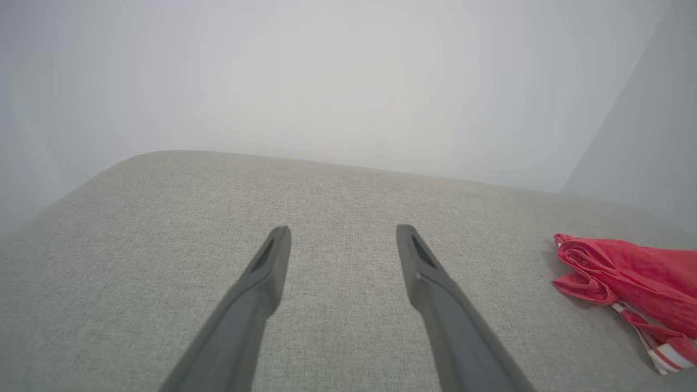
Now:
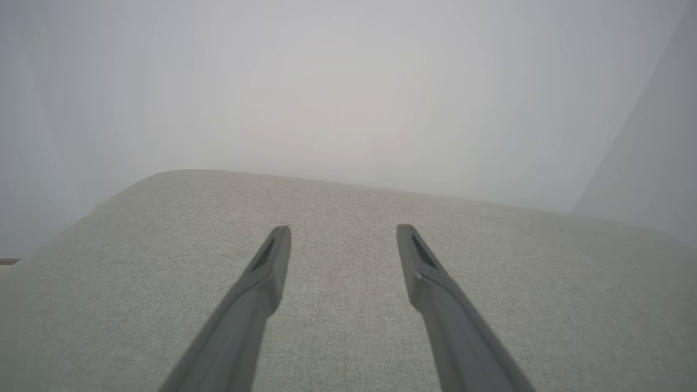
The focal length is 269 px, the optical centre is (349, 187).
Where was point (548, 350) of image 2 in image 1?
[528, 321]
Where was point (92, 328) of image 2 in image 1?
[65, 305]
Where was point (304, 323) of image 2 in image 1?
[283, 297]
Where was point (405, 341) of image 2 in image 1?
[385, 312]
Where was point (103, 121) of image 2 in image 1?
[82, 103]
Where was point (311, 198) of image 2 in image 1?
[296, 177]
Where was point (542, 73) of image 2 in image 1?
[532, 50]
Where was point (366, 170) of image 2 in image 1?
[355, 151]
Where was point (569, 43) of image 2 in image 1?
[560, 19]
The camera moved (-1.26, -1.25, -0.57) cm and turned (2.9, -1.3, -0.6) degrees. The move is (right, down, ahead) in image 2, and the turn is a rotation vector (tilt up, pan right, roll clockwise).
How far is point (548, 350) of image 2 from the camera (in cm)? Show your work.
Same point in image 1: (528, 321)
Lens distortion: small
Without the rotation = (528, 321) rotated by (-2.9, 1.3, 0.6) degrees = (541, 343)
Parallax in x = 541 − 548 = -7 px, too small to triangulate
Depth ≈ 22.7 cm
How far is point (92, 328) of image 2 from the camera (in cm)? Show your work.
Same point in image 1: (65, 305)
Lens distortion: too large to triangulate
Depth ≈ 19.6 cm
